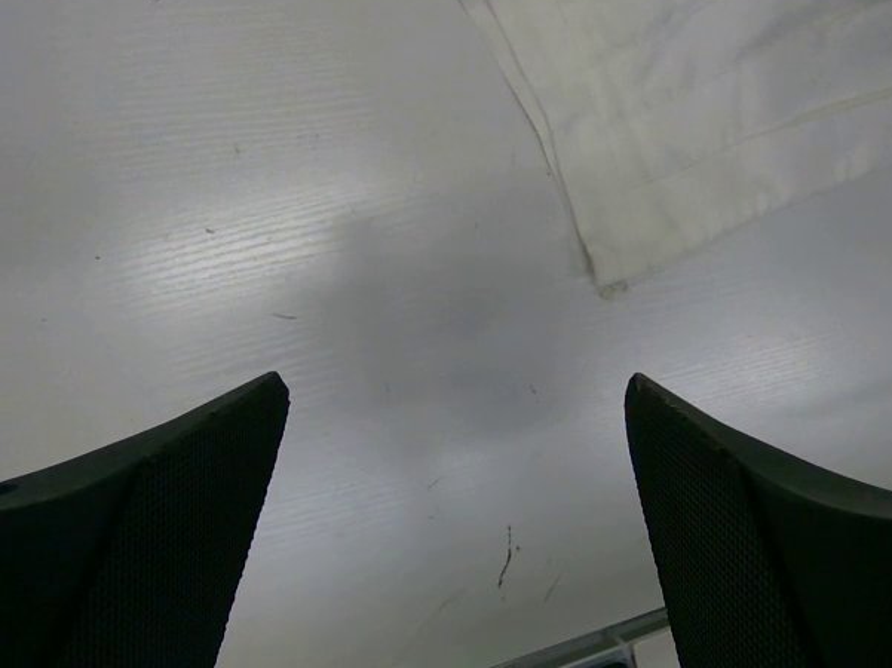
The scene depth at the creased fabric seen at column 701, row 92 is 13.3 inches.
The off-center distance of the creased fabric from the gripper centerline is 5.4 inches to the right.
